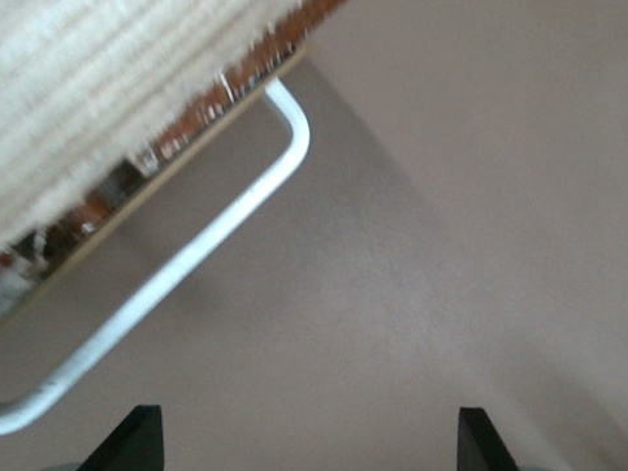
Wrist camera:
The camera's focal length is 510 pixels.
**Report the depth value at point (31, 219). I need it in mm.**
162 mm

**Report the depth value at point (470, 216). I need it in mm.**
382 mm

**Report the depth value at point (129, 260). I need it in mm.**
326 mm

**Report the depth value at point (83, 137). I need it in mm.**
207 mm

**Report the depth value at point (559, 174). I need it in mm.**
399 mm

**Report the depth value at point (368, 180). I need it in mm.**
361 mm

